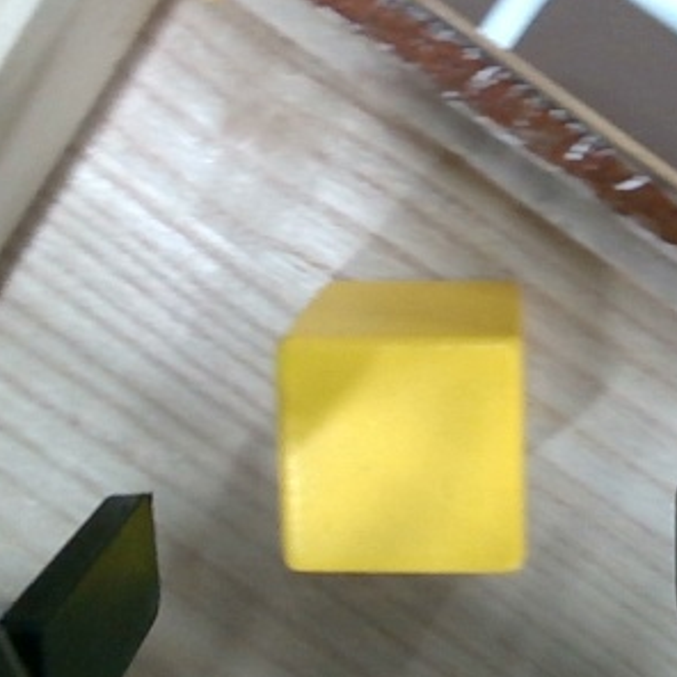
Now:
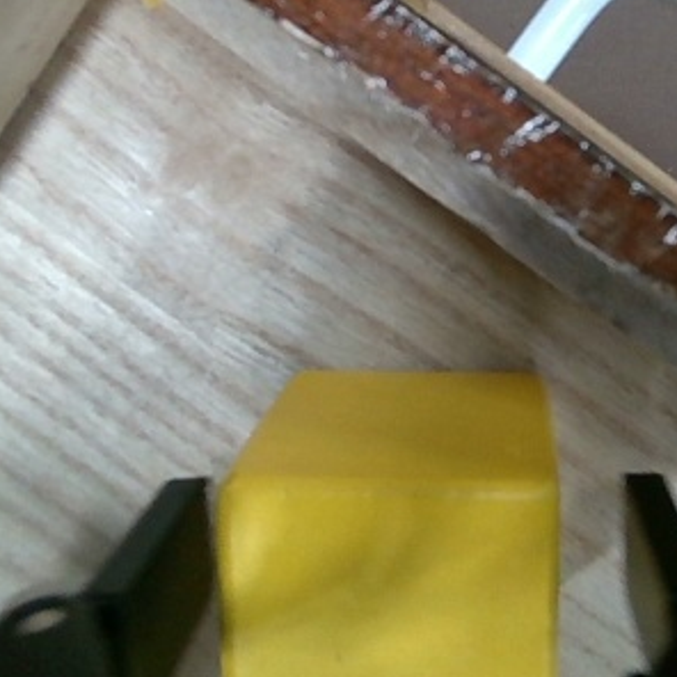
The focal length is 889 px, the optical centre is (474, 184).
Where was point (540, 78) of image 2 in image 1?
[502, 44]
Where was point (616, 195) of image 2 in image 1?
[548, 119]
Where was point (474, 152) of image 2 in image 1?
[450, 91]
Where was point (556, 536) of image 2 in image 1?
[522, 379]
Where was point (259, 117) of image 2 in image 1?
[294, 85]
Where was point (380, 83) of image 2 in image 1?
[386, 47]
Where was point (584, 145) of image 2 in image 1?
[526, 86]
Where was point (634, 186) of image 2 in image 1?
[558, 111]
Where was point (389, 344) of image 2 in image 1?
[398, 260]
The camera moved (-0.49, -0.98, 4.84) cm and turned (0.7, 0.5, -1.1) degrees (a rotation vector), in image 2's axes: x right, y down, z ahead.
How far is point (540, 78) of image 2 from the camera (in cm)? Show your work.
In image 1: (502, 44)
Lens distortion: small
Corrected for the turn = (502, 44) rotated by (-0.7, -0.5, 1.1) degrees = (497, 56)
Parallax in x = 497 - 540 = -43 px
Pixels from centre = 497 - 474 = 23 px
Depth = (focal length × move right - pixels from centre × move ahead) / parallax = (889 × (-0.49) - 23 × 4.84) / (-43) = (-435.61 - 111.32) / (-43) = -546.93 / (-43) = 12.7 cm
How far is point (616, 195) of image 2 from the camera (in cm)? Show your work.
In image 1: (548, 119)
Lens distortion: small
Corrected for the turn = (548, 119) rotated by (-0.7, -0.5, 1.1) degrees = (541, 131)
Parallax in x = 541 - 616 = -75 px
Pixels from centre = 541 - 474 = 67 px
Depth = (focal length × move right - pixels from centre × move ahead) / parallax = (889 × (-0.49) - 67 × 4.84) / (-75) = (-435.61 - 324.28) / (-75) = -759.89 / (-75) = 10.1 cm
